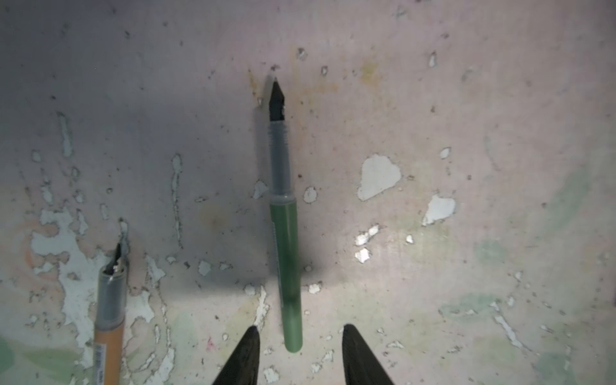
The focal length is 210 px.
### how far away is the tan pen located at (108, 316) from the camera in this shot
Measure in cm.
10.5 centimeters

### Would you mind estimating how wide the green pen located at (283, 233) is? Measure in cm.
1.2 centimeters

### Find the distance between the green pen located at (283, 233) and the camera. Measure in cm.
10.0 centimeters

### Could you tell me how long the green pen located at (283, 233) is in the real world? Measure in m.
0.128 meters

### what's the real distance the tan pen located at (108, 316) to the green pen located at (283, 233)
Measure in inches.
3.7 inches

